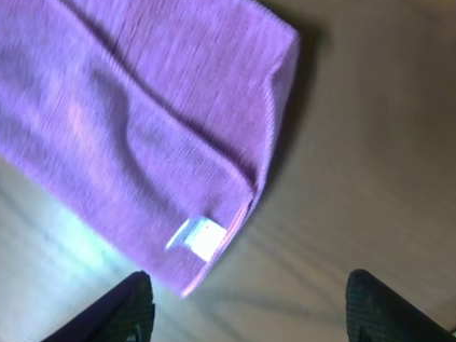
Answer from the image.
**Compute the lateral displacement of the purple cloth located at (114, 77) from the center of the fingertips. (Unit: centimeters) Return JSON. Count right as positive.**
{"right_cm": -7.9}

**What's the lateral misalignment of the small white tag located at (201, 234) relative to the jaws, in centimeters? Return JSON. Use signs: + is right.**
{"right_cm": -2.8}

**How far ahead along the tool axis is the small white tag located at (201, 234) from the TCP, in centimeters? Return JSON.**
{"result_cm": 11.0}

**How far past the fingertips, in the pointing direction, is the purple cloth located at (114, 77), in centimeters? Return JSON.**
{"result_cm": 14.1}

